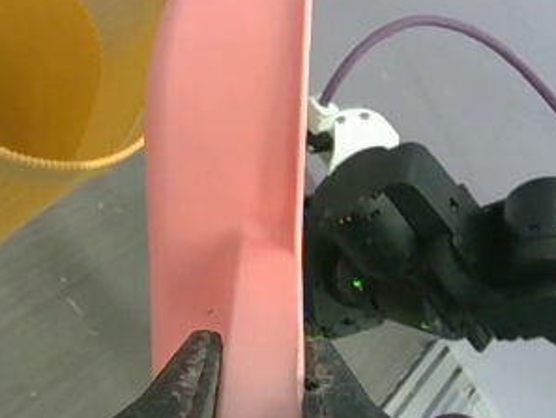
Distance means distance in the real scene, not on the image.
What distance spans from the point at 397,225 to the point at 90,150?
177 mm

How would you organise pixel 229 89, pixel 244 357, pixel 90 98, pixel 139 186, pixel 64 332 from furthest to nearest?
pixel 139 186 → pixel 64 332 → pixel 90 98 → pixel 229 89 → pixel 244 357

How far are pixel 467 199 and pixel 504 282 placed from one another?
5.4cm

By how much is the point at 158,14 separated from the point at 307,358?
1.256 feet

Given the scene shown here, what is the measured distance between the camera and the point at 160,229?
0.162 meters

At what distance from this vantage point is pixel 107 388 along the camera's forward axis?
652 millimetres

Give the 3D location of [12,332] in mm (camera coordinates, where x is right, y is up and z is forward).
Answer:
(-205, -96, 616)

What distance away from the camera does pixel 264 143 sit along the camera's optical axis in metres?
0.154

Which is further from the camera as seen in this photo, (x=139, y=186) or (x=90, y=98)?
(x=139, y=186)

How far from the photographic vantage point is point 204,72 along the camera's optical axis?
0.154 m

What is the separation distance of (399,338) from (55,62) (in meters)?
0.552

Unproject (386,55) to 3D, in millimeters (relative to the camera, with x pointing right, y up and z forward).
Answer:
(117, 165, 885)

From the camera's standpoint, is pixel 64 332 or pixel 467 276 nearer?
pixel 467 276

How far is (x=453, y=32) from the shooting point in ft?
2.755

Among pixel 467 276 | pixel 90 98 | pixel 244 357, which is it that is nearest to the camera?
pixel 244 357

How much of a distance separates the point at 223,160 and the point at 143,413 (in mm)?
68

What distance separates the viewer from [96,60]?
519 mm

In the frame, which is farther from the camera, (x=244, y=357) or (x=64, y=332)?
(x=64, y=332)

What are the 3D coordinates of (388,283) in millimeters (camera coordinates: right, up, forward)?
(64, -44, 472)

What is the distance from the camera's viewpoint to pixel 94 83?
1.696 ft

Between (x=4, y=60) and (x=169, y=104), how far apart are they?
1.512ft

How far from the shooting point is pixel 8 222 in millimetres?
420

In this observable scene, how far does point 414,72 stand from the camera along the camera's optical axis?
0.876 meters
